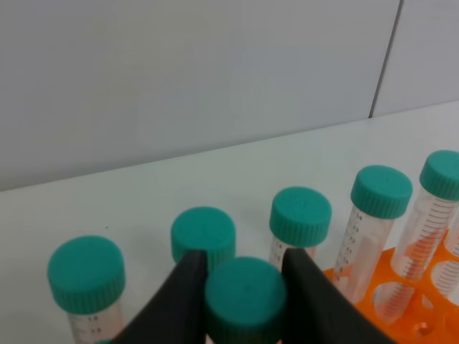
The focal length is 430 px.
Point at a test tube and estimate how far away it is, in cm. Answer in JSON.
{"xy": [244, 297], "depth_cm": 10.1}
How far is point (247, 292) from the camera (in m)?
0.10
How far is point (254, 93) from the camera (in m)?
0.38
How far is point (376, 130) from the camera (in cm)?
43.6
